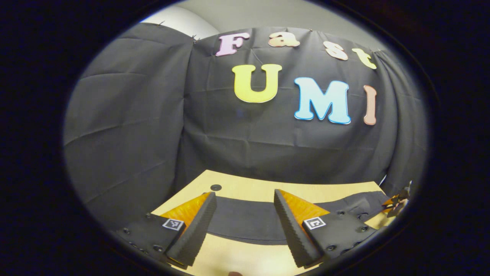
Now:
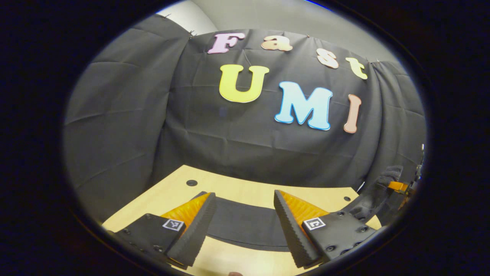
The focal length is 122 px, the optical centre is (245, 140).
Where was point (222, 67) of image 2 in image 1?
[234, 69]
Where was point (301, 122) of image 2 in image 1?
[321, 117]
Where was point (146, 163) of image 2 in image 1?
[167, 170]
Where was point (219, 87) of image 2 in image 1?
[234, 89]
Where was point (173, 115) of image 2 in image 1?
[191, 121]
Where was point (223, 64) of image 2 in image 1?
[234, 65]
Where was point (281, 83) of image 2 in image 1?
[296, 80]
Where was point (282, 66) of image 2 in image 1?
[293, 62]
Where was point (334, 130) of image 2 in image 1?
[355, 124]
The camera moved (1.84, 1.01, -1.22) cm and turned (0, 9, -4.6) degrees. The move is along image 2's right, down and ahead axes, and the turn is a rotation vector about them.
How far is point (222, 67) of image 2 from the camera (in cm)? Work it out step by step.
Match in image 1: (234, 69)
Lens distortion: too large to triangulate
Depth by eye: about 84.5 cm
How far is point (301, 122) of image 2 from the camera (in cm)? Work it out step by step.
Match in image 1: (321, 117)
Lens distortion: too large to triangulate
Depth by eye: about 79.1 cm
